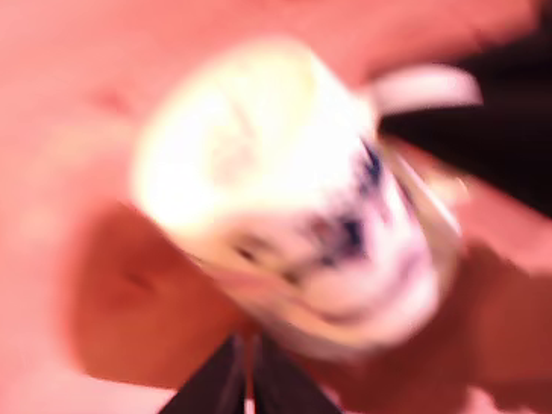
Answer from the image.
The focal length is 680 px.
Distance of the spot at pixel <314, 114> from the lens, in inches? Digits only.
7.3
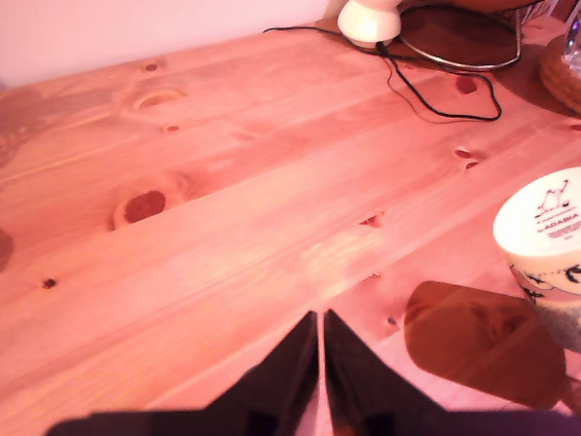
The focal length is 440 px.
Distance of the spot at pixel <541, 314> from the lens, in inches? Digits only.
10.0
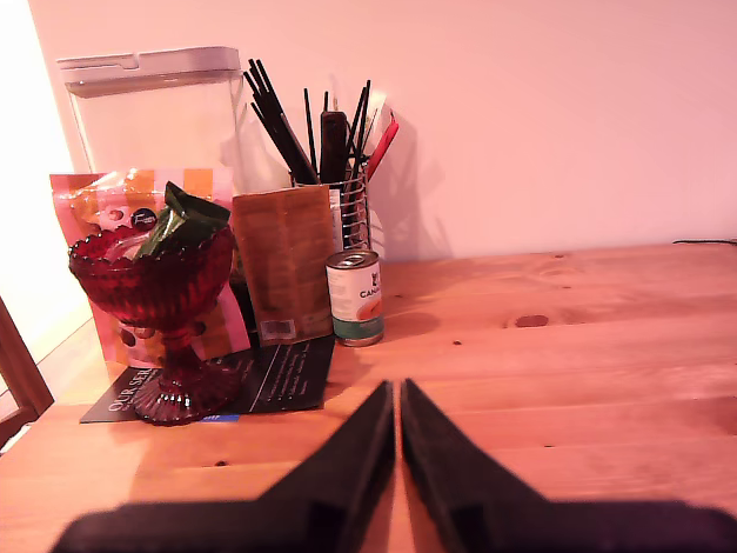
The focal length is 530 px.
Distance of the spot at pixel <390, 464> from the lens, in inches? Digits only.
4.5
